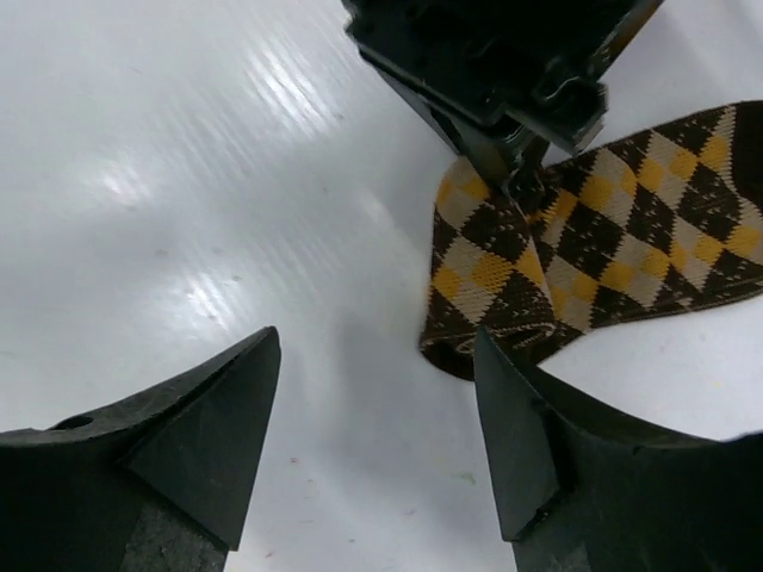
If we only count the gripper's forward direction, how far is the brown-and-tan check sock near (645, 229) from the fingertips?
About 6.9 cm.

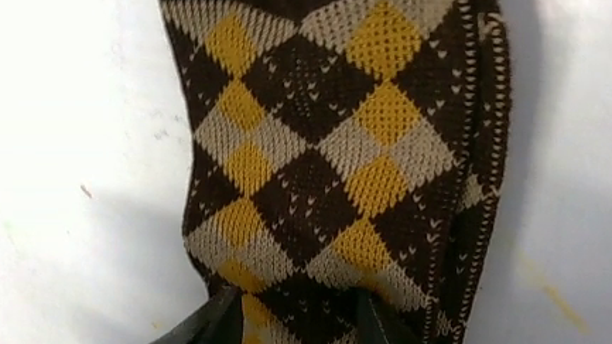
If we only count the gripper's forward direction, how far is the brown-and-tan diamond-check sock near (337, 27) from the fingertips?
About 2.9 cm.

